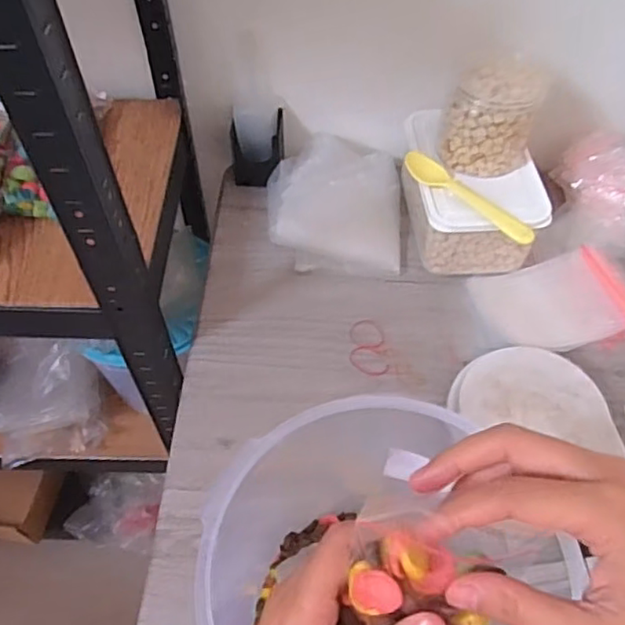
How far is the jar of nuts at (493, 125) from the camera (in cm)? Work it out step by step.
Edge pixels: (494, 59), (494, 176)
Actual span across the view ≈ 12.3 cm
Span in pixels = 176 - 59 = 117 px
Focal length ≈ 610 px
Distance from the camera = focal length * actual span / span in pixels = 610 * 12.3 / 117 = 64.1 cm
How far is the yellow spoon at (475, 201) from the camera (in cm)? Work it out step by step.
Edge pixels: (403, 158), (534, 240)
Actual span across the view ≈ 15.9 cm
Span in pixels = sqrt((534 - 403)^2 + (240 - 158)^2) = 155 px
Distance from the camera = focal length * actual span / span in pixels = 610 * 15.9 / 155 = 62.6 cm
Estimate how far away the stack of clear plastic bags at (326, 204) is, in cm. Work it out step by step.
Edge pixels: (333, 135), (333, 269)
Actual span across the view ≈ 15.8 cm
Span in pixels = 269 - 135 = 134 px
Distance from the camera = focal length * actual span / span in pixels = 610 * 15.8 / 134 = 71.9 cm
